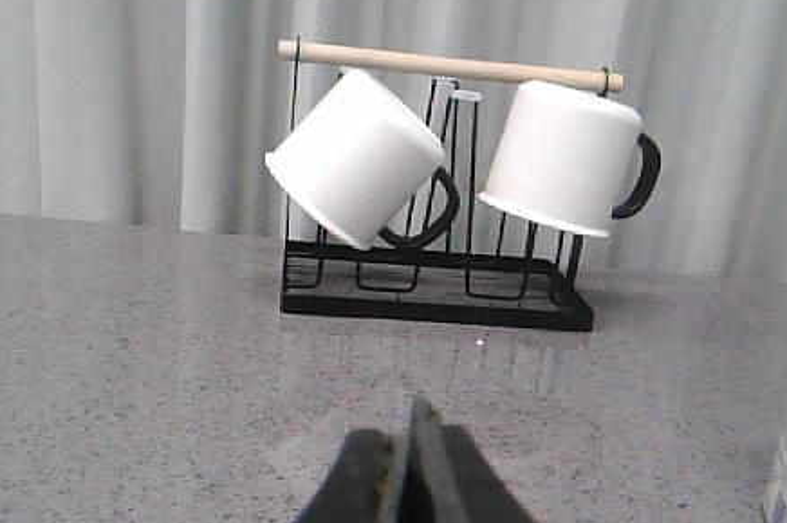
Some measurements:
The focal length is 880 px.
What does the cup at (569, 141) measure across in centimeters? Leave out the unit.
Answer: 8.7
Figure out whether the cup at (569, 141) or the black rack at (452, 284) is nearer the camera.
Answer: cup
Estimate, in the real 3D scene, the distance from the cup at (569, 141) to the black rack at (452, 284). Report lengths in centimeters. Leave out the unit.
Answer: 18.5
